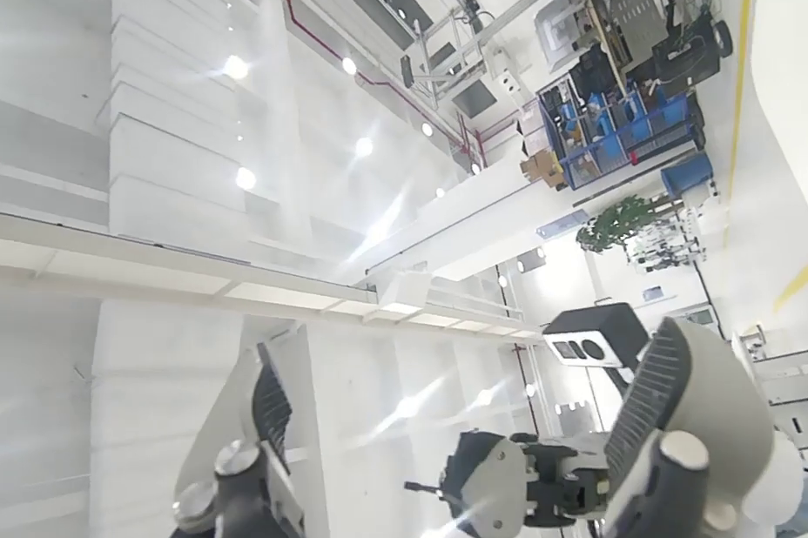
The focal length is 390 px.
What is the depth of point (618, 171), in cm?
482.2
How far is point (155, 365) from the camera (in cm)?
419.7
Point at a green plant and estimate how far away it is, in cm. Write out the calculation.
Position in the image: (624, 218)
Opposite edges: (583, 248), (646, 201)
Span in the image = sqrt((646 - 583)**2 + (248 - 201)**2) = 79 px
Actual span ~ 106.9 cm
Depth = focal length * actual span / span in the image = 390 * 106.9 / 79 = 527.7 cm
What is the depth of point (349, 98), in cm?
636.4
